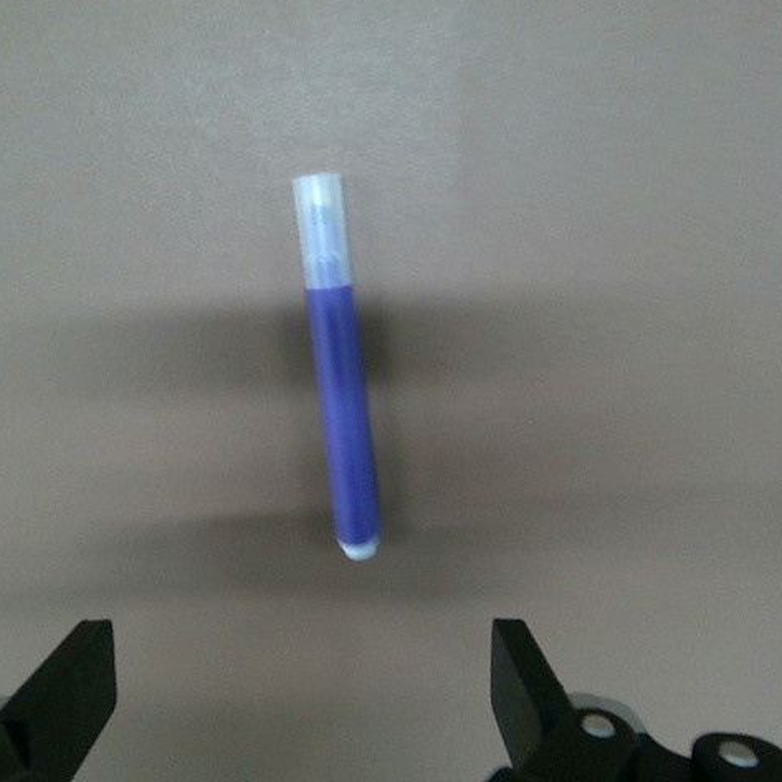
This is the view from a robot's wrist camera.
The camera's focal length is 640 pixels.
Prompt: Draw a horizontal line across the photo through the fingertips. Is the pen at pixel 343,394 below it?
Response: no

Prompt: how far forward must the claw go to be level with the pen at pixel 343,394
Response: approx. 57 mm

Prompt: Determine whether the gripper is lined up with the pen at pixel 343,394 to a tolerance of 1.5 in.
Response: no

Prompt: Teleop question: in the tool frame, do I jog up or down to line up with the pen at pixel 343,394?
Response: up

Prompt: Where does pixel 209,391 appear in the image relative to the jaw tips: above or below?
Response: above

